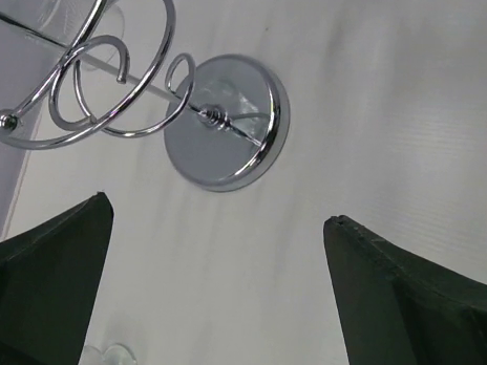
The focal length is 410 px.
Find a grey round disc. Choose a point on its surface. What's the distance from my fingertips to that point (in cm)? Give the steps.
Where the fingertips would meet: pixel (211, 226), depth: about 14.9 cm
Grey round disc: pixel (216, 158), depth: about 42.3 cm
Ahead = object depth - fingertip depth = 42.3 - 14.9 = 27.4 cm
Right of the fingertips: about -0.7 cm
Down from the fingertips: about -3.5 cm
Total distance = sqrt(ahead^2 + right^2 + down^2) = sqrt(27.4^2 + (-0.7)^2 + (-3.5)^2) = 27.6 cm
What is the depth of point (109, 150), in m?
0.534
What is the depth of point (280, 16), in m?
0.433
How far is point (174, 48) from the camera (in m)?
0.505
